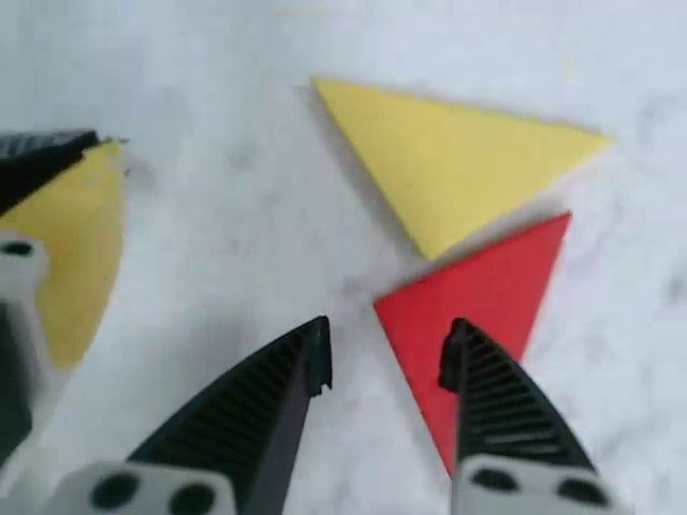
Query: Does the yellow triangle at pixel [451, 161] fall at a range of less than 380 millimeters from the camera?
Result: yep
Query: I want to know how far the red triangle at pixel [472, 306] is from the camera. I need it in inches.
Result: 6.8 inches
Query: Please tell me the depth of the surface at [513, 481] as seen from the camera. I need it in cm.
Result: 7.5 centimeters
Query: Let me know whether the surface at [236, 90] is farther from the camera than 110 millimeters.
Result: yep
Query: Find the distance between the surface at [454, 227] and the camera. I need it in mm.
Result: 170 millimeters
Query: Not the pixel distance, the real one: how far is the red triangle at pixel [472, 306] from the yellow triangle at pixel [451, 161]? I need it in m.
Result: 0.052 meters
